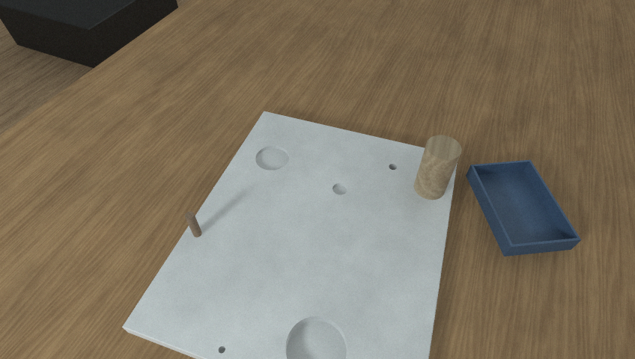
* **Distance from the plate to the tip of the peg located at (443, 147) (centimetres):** 4.6 cm
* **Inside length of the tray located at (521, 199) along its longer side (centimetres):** 7.5 cm
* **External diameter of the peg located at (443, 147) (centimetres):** 2.5 cm
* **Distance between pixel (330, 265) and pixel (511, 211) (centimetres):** 15.4 cm
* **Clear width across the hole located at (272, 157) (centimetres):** 2.9 cm
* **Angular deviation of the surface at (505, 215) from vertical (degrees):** 90°
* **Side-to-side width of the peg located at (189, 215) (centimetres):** 0.6 cm
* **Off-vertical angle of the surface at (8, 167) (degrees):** 90°
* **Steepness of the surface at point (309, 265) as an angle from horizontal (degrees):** 0°
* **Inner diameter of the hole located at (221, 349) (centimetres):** 0.4 cm
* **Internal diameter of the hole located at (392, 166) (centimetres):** 0.7 cm
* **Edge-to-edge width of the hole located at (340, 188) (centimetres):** 1.2 cm
